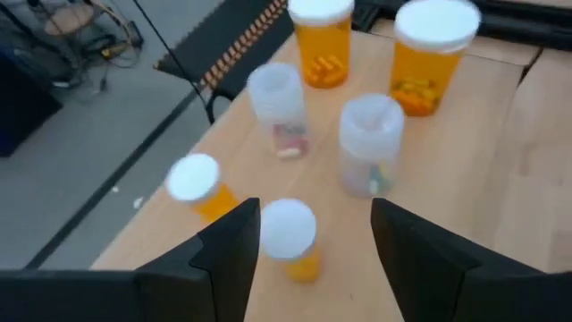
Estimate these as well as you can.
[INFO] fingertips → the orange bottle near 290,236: 1.6cm
